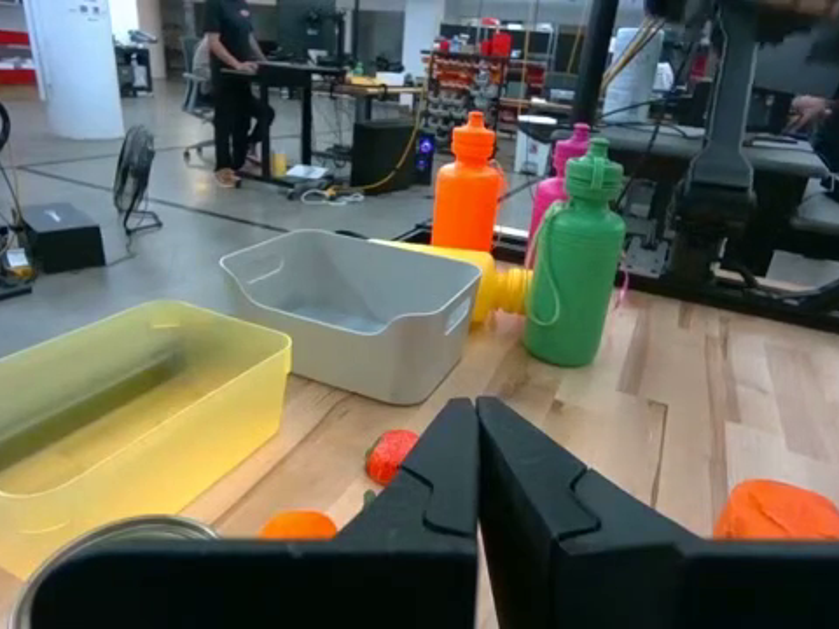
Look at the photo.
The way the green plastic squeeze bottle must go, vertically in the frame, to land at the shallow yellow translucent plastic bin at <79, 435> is down.
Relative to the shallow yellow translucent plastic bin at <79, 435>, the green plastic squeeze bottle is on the right in the image.
